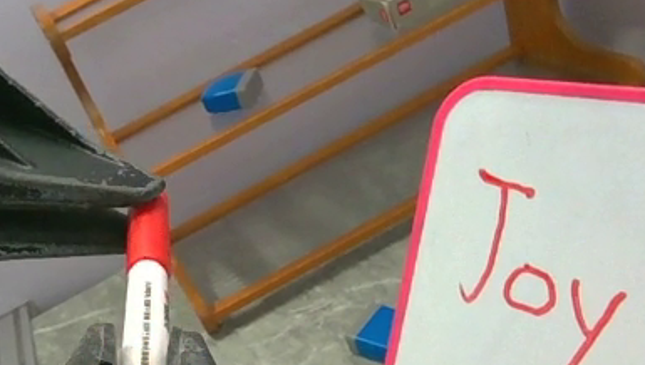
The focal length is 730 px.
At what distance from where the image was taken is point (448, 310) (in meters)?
0.36

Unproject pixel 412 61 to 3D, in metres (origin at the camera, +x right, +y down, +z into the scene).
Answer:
(0.095, -0.134, 0.863)

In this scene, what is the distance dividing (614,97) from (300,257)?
0.45m

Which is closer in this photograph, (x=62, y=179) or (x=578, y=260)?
(x=62, y=179)

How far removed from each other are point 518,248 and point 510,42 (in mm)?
611

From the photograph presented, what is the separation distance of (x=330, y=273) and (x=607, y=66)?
14.01 inches

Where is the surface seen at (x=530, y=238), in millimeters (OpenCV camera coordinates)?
(86, 25, 331)

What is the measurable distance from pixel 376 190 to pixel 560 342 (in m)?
0.47

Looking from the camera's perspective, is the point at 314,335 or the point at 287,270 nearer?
the point at 314,335

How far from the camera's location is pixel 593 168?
31.4 centimetres

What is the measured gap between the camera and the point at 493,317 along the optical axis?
1.120ft

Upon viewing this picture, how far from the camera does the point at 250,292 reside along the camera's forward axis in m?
0.69

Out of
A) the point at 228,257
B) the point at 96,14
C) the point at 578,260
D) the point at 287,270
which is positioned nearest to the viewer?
the point at 578,260

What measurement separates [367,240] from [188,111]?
0.731ft

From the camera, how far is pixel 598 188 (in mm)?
312

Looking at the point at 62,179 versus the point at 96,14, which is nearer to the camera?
the point at 62,179

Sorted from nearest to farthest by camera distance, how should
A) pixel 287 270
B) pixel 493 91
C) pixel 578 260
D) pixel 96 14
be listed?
pixel 578 260 < pixel 493 91 < pixel 96 14 < pixel 287 270

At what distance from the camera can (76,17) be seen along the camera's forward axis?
0.68 m

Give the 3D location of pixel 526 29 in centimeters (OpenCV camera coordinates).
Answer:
(21.5, -16.4, 86.5)

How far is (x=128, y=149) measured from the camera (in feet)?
2.39

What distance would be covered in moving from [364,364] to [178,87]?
350 millimetres

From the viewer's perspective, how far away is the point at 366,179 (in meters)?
0.80

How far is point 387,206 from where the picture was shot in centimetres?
75.1
